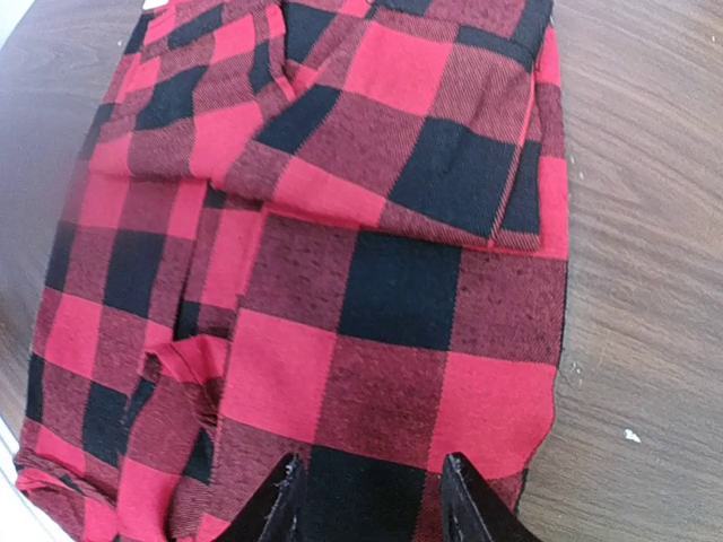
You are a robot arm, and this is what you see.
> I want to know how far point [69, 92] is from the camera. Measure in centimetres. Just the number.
21.4
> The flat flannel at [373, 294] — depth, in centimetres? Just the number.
13.2
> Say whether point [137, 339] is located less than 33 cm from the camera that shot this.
yep
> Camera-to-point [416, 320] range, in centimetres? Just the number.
12.8
